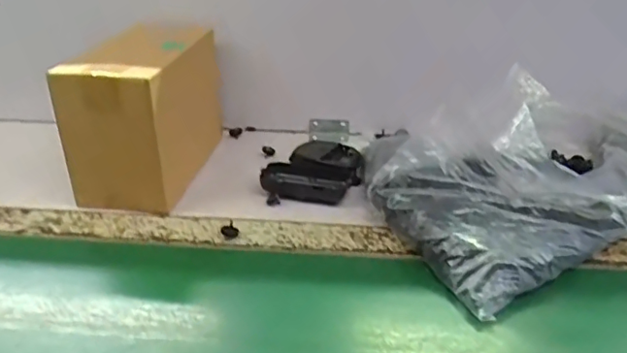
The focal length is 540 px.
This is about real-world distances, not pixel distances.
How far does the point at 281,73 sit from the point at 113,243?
0.64 m

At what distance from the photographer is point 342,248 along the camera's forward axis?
0.58 metres

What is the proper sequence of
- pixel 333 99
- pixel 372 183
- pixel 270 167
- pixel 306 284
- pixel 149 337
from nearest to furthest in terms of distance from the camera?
pixel 149 337, pixel 306 284, pixel 372 183, pixel 270 167, pixel 333 99

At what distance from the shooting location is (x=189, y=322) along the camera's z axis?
0.49m

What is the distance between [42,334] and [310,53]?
739mm

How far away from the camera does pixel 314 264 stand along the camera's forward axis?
0.55 metres

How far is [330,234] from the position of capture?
0.60 m

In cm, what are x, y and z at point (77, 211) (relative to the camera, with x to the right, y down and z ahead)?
(-27.7, 4.1, 63.8)

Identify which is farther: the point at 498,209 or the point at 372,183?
the point at 372,183

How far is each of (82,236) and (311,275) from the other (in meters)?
0.26

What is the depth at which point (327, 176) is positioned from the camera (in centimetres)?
69.0

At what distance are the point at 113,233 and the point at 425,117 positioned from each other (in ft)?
1.72

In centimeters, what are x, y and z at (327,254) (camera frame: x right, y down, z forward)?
(1.5, 8.1, 56.6)

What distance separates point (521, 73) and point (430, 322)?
37.0 cm

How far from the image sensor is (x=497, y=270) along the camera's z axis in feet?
1.63

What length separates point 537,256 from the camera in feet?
1.68

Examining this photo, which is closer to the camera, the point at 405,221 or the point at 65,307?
the point at 65,307

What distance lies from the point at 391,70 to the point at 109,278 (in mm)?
581

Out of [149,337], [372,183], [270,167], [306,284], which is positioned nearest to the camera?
[149,337]

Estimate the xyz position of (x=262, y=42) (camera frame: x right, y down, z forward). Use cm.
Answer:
(-10.8, -28.5, 115.4)

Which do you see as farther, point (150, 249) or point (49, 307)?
point (150, 249)

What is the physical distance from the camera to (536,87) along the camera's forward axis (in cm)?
69.6

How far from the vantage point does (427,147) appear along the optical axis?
62.7cm
